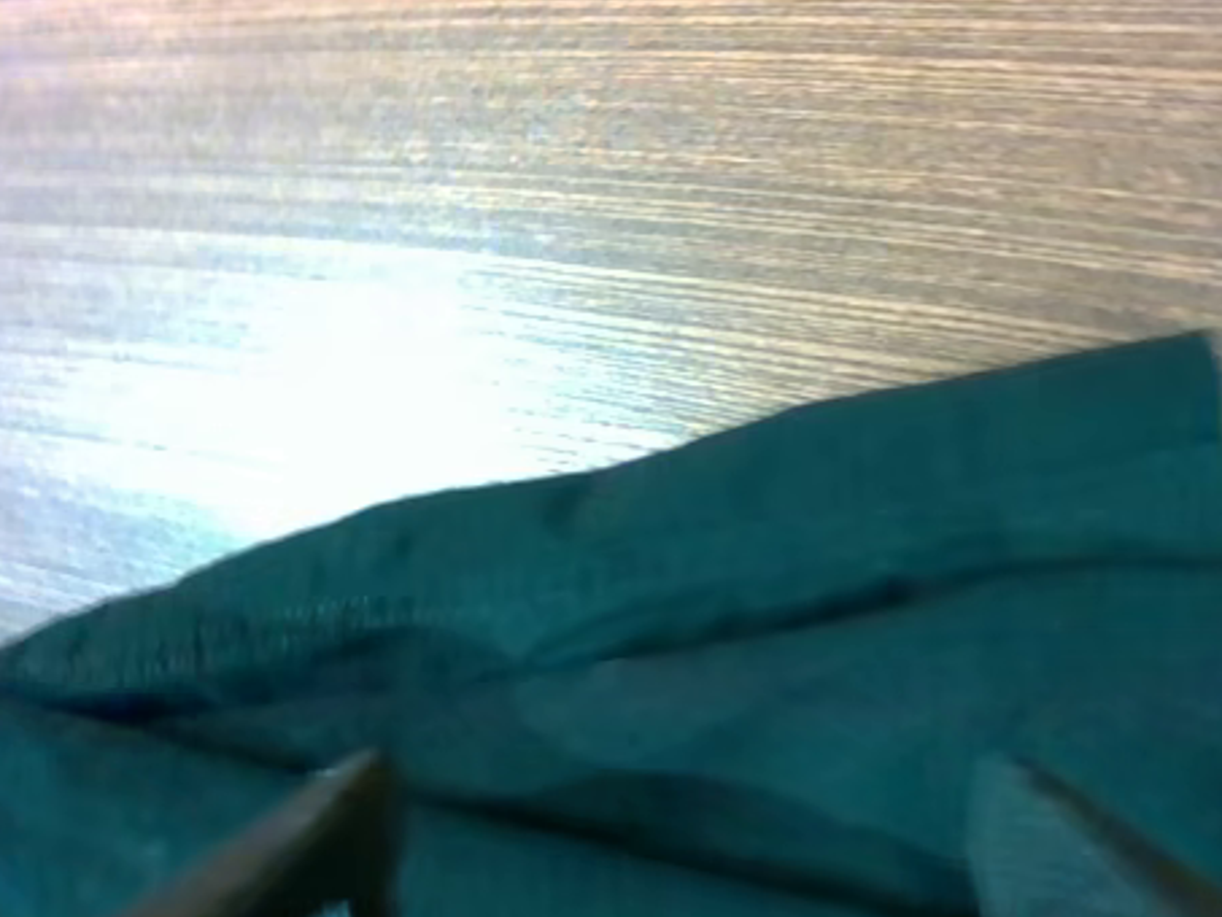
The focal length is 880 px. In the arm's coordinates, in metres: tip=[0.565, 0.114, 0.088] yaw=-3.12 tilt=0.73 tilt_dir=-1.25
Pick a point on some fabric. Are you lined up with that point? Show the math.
Fabric: pixel (710, 664)
Spot straight below the gripper: (816, 755)
Error right in the picture ≈ -0.023 m
Error up in the picture ≈ 0.017 m
Picture right, in the arm's axes = (cos(yaw), sin(yaw)) = (cos(-3.12), sin(-3.12)) = (-1.000, -0.022)
Picture up, in the arm's axes = (-sin(yaw), cos(yaw)) = (0.022, -1.000)
Move = error right × picture right + error up × picture up = -0.023 × (-1.000, -0.022) + 0.017 × (0.022, -1.000) = (0.023, -0.016) m
New position = tip + move = (0.565, 0.114) + (0.023, -0.016) = (0.588, 0.098) m
Distance to move = √(0.023² + (-0.016)²) = 0.028 m
Lined up (within 0.02 m)? 0.028 ≥ 0.02, so no
